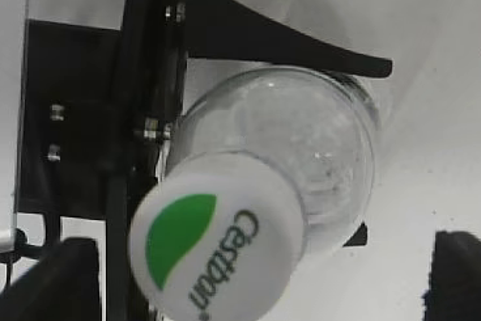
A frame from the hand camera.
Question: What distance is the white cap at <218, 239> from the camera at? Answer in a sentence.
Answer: The depth is 116 mm.

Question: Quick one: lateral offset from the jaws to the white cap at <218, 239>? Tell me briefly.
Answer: Around 9 mm to the left.

